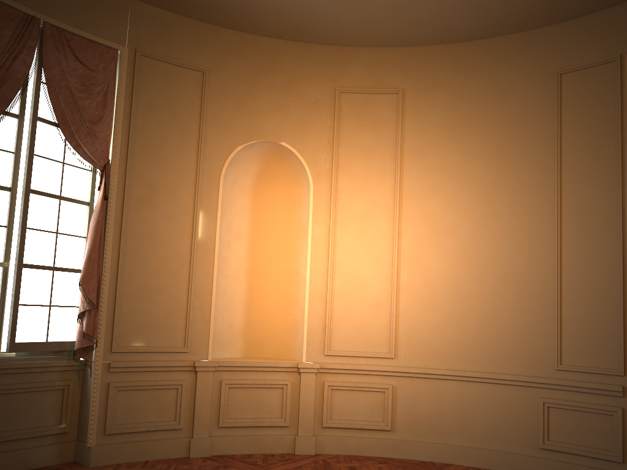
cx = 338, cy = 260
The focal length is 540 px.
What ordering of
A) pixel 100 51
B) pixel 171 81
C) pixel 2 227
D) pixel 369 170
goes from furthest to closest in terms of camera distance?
pixel 369 170
pixel 171 81
pixel 100 51
pixel 2 227

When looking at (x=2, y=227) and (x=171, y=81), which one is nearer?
(x=2, y=227)

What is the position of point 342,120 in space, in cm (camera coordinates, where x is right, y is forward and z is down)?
(4, 576, -148)

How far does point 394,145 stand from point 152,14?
8.81ft

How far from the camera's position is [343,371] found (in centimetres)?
548

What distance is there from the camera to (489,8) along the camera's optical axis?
5.04 metres

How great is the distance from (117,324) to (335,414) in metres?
2.26

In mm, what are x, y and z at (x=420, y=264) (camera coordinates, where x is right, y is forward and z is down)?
(838, 5527, 41)

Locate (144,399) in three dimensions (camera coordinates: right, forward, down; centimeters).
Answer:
(-177, 496, 127)

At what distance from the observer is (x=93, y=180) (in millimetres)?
5011

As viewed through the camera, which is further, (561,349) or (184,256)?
(184,256)

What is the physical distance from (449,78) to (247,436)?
416cm

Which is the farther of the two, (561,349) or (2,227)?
(561,349)

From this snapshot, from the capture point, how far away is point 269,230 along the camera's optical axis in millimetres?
5986

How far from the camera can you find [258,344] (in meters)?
5.86

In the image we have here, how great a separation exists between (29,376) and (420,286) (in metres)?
3.62

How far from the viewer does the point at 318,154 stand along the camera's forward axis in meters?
5.71

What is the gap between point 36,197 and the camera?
179 inches

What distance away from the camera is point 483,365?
17.2 ft

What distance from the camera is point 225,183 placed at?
562cm

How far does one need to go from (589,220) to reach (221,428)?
3941 millimetres

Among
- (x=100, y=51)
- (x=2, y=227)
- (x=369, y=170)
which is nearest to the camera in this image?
(x=2, y=227)

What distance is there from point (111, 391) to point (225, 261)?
5.49 feet
